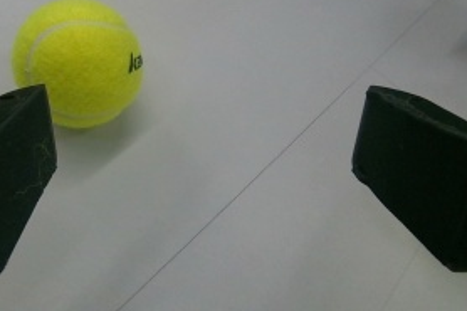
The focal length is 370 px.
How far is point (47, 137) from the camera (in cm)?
9.5
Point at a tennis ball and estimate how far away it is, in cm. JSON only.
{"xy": [76, 54], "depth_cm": 16.2}
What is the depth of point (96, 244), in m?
0.179
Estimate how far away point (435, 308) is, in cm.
19.2
